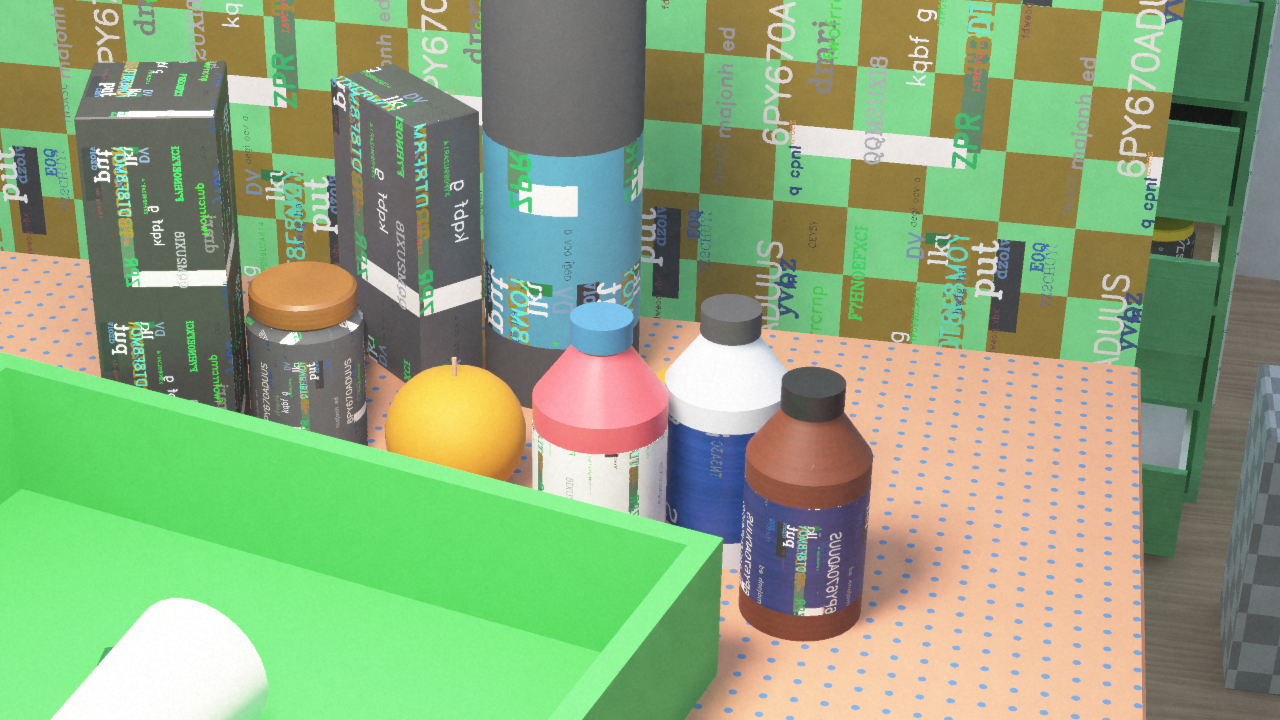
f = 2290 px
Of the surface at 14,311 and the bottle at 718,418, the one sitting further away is the surface at 14,311.
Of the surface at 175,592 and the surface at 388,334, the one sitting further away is the surface at 388,334.
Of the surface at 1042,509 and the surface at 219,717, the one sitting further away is the surface at 1042,509.
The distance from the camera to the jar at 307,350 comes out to 46.1 inches.
